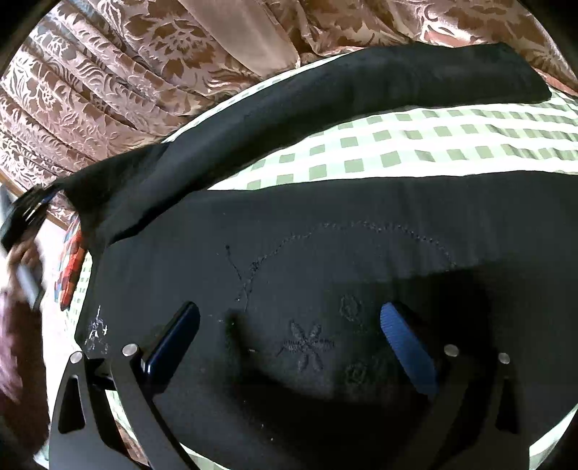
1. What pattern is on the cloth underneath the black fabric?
Green and white checks
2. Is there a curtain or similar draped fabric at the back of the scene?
Yes, shiny draped fabric hangs at the back.
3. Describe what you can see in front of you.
A black garment with stitched decoration is spread out on a checked cloth, with your gripper's jaws in front of it and shiny patterned fabric hanging behind.
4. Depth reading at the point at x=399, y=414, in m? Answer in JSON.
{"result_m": 0.072}
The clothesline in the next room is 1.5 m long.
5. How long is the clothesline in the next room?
1.5 m
